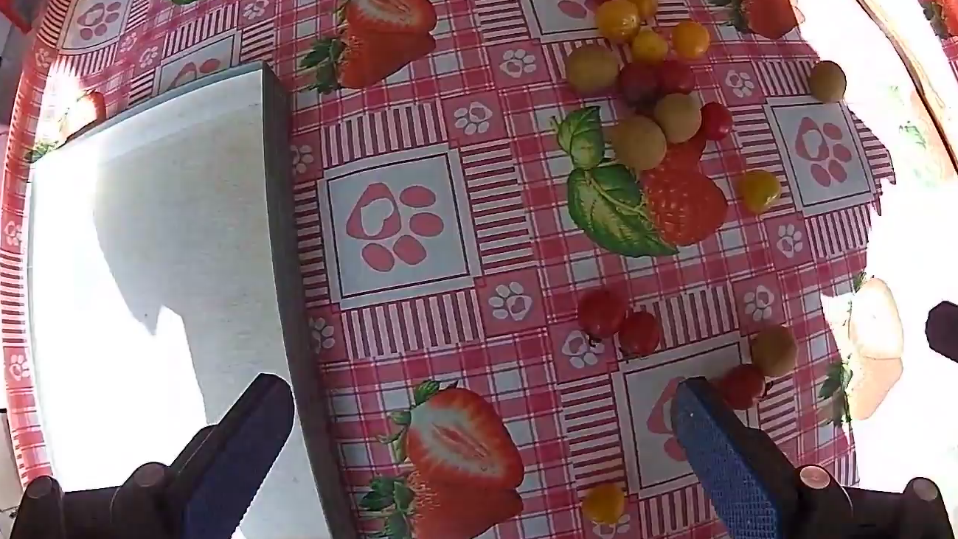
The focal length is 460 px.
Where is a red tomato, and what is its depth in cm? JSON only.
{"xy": [599, 308], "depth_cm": 19.0}
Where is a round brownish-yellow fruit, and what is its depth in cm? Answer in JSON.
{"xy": [636, 138], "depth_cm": 19.7}
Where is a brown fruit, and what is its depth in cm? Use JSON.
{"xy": [771, 351], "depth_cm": 17.9}
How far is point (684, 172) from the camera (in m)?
0.21
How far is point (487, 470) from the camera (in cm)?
19.5
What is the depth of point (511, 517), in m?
0.19
